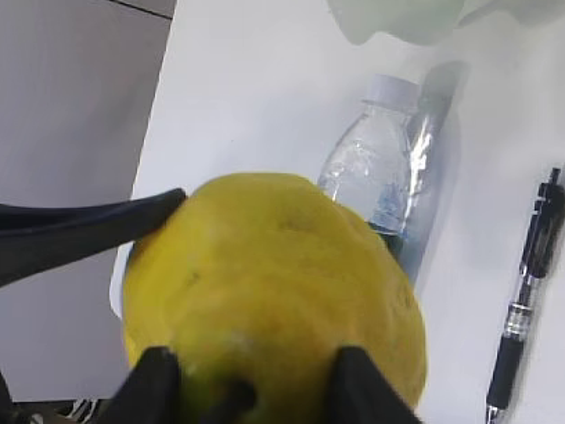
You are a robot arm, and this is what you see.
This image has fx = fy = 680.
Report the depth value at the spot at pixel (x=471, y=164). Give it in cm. 42 centimeters
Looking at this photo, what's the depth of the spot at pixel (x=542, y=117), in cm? 39 centimeters
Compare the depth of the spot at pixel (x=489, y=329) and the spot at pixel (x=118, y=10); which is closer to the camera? the spot at pixel (x=489, y=329)
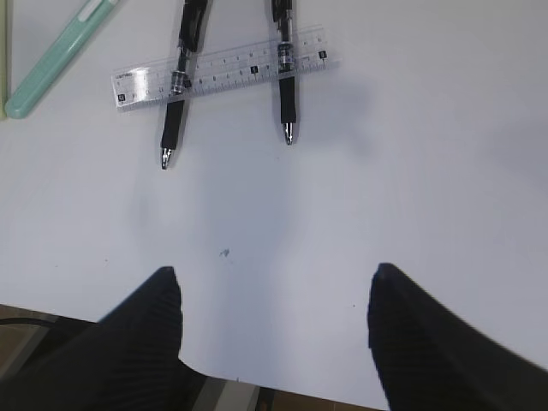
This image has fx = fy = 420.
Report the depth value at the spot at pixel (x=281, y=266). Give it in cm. 32 centimeters
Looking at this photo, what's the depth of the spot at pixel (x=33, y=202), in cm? 33 centimeters
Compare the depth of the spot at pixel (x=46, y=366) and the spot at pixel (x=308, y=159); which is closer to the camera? the spot at pixel (x=46, y=366)
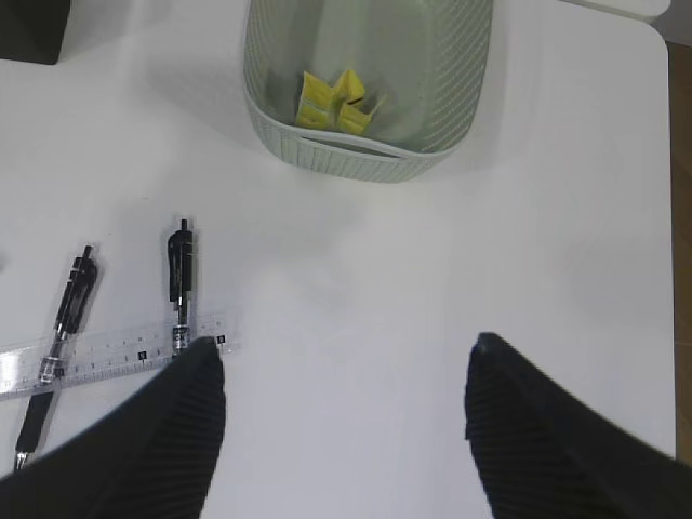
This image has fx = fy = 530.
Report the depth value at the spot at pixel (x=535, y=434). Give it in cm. 8 centimeters
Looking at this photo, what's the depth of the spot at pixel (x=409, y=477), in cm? 36 centimeters
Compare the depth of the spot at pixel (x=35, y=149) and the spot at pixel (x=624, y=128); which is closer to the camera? the spot at pixel (x=35, y=149)
